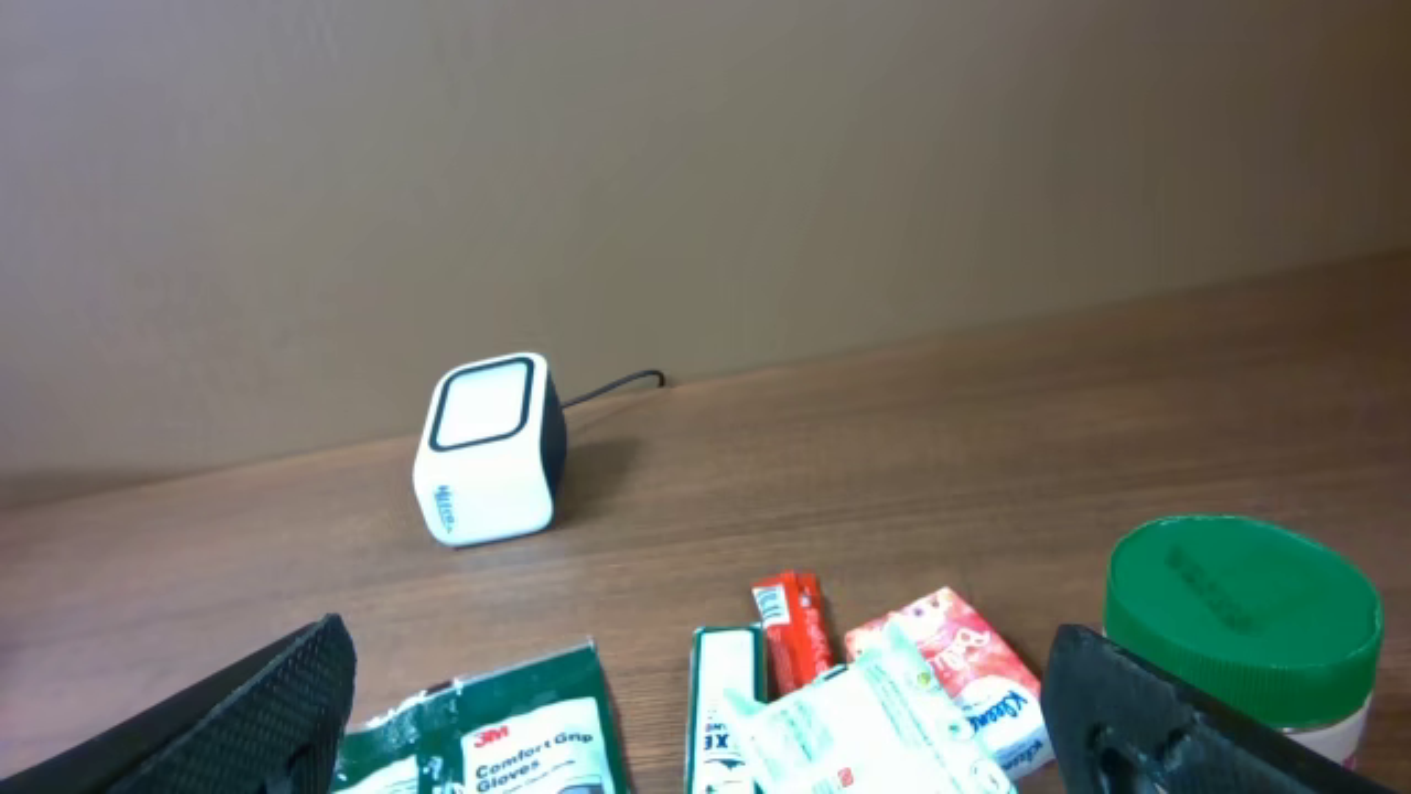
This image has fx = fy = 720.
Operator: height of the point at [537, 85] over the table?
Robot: 10.5 in
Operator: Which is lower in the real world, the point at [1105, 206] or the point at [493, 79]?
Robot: the point at [1105, 206]
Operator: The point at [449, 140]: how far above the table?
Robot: 9.6 in
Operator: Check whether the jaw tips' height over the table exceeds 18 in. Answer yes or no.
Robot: no
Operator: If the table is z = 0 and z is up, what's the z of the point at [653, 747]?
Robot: 0.0 in
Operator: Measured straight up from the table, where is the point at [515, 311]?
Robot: 3.7 in
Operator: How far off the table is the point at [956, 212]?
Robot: 3.9 in
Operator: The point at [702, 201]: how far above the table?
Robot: 6.0 in
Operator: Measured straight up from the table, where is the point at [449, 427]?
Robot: 2.8 in
